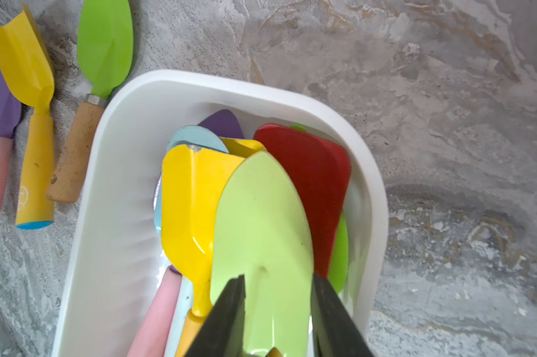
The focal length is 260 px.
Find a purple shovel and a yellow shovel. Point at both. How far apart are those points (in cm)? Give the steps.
Purple shovel: at (2, 107), depth ~ 28.5 cm
Yellow shovel: at (15, 41), depth ~ 26.2 cm
Difference across the image ~ 7.2 cm
Depth difference = 28.5 - 26.2 = 2.3 cm
Straight-line distance = sqrt(difference across the image**2 + depth difference**2) = sqrt(7.2**2 + 2.3**2) = 7.6 cm
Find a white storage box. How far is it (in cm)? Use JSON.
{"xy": [117, 257], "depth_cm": 17.1}
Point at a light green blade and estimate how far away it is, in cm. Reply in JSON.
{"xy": [262, 246], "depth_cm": 13.1}
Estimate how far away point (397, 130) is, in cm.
15.7
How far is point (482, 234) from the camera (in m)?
0.141
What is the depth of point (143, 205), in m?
0.179
